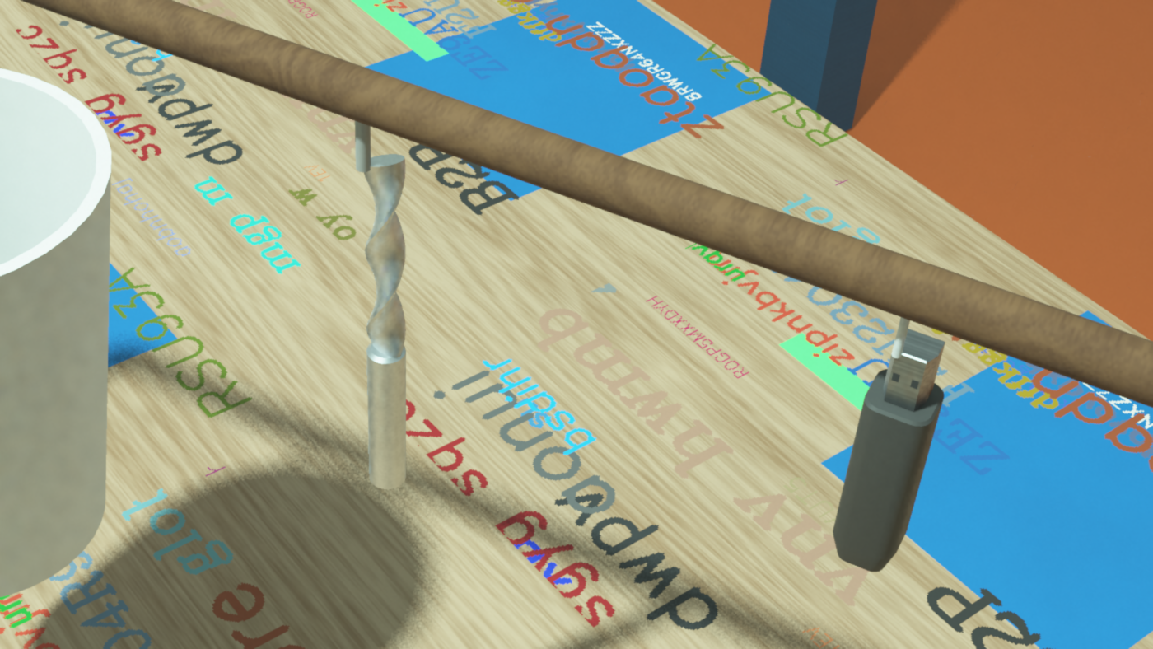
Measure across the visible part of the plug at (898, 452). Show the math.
Actual span ≈ 1.3 cm
Edge pixels: (854, 440), (926, 460)
Apparent span = √((926 - 854)² + (460 - 440)²) = 75 px
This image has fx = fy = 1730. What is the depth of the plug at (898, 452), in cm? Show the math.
Distance = focal length × actual span / apparent span = 1730 × 1.3 / 75 = 30.0 cm
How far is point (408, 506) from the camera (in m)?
0.531
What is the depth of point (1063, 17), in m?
2.230
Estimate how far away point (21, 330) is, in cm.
34.4
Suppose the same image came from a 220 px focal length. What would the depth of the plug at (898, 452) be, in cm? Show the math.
Distance = focal length × actual span / apparent span = 220 × 1.3 / 75 = 3.8 cm
